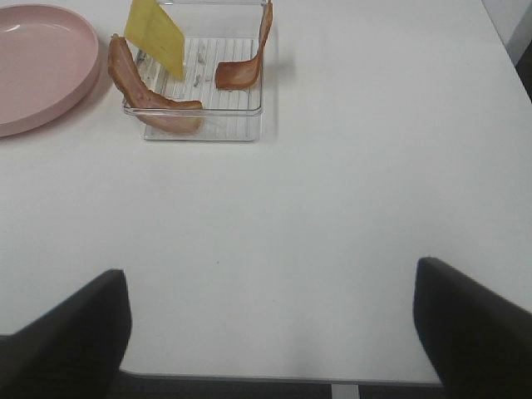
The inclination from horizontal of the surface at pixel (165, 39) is 57°.
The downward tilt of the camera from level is 58°.
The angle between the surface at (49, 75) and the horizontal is 1°.
